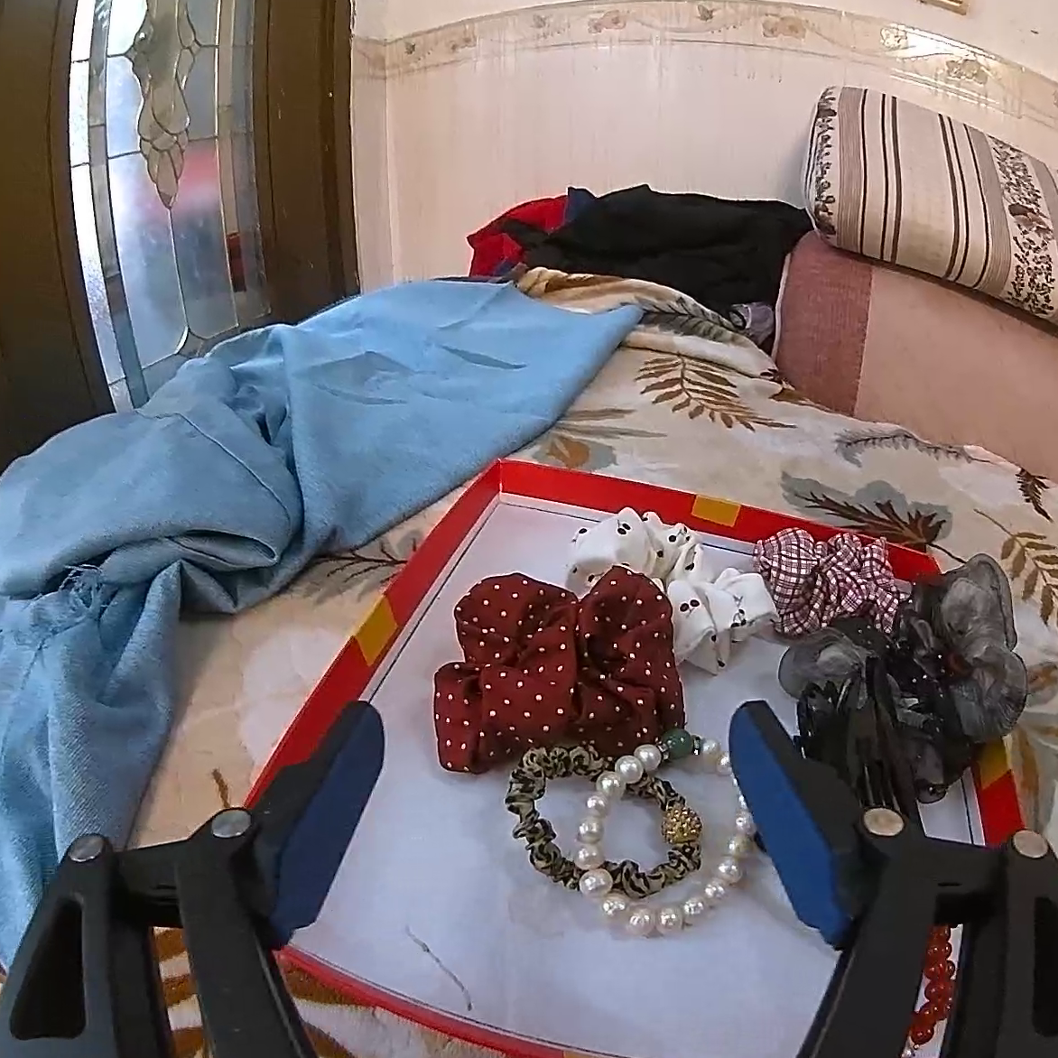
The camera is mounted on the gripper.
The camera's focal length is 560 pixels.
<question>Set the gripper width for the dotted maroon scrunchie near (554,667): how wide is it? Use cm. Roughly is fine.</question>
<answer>9 cm</answer>
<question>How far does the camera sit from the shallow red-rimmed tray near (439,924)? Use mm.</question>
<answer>141 mm</answer>
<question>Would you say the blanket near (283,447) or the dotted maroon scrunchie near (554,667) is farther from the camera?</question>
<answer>the blanket</answer>
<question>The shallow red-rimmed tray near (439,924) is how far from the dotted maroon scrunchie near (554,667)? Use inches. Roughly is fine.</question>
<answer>4 in</answer>
